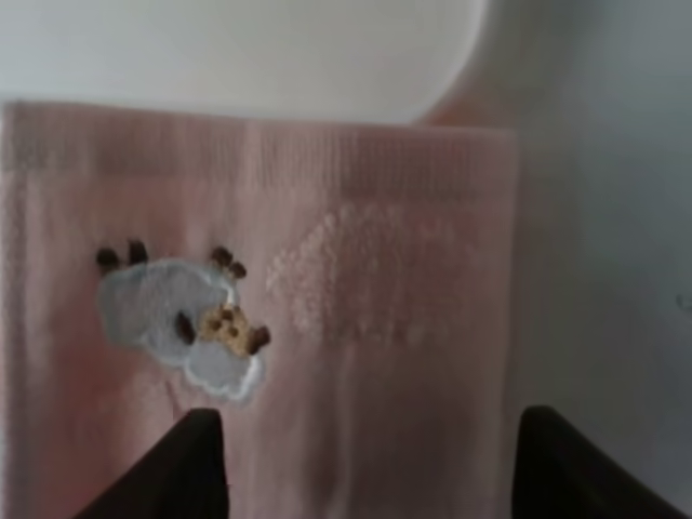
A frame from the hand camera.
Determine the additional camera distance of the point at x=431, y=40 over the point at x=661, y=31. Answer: 1.0 inches.
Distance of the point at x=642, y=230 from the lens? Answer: 5.5 inches.
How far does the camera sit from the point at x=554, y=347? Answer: 6.2 inches.
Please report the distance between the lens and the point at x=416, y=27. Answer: 6.1 inches.
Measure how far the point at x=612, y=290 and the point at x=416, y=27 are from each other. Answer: 3.0 inches.
